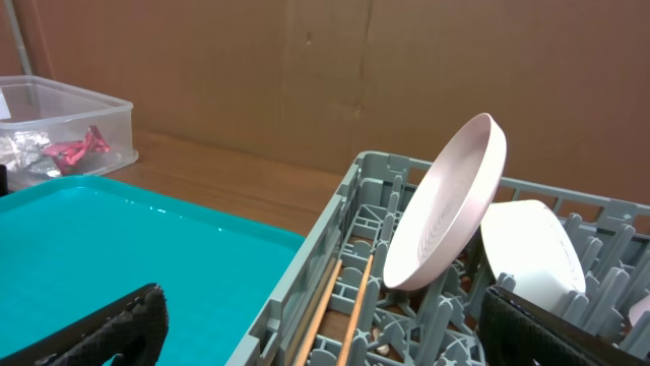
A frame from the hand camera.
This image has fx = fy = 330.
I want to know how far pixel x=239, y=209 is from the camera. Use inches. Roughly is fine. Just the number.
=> 20
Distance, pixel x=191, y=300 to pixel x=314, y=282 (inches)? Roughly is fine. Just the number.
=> 5
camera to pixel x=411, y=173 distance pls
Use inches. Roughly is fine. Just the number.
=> 19
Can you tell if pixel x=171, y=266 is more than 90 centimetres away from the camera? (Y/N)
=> N
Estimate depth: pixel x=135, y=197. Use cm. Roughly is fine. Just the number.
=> 49
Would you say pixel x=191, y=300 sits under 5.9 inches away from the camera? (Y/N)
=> N
